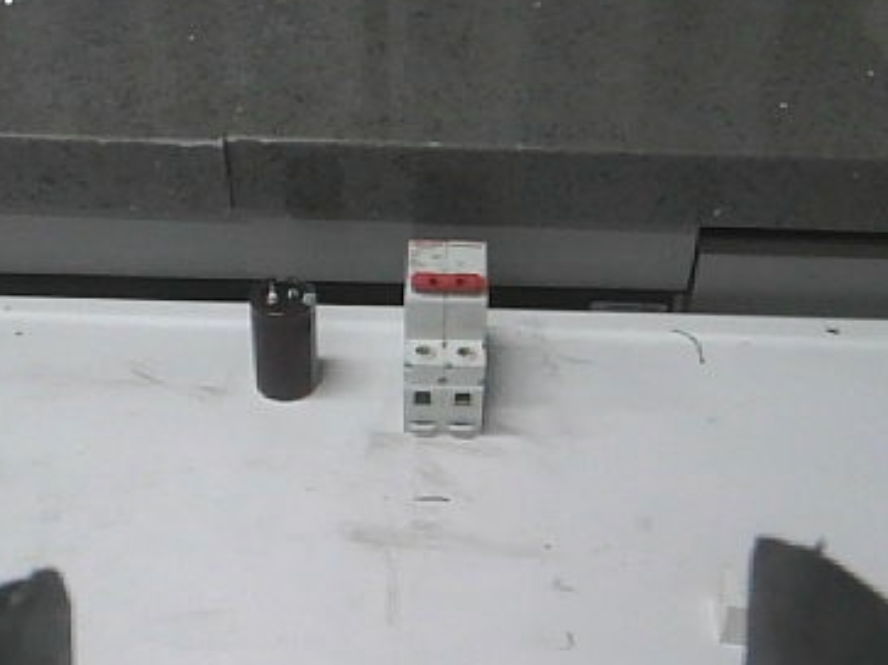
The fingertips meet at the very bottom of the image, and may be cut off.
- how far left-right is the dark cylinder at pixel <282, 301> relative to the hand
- left: 5.6 cm
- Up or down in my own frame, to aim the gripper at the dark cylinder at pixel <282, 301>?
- down
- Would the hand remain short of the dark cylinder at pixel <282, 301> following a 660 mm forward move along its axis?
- nope
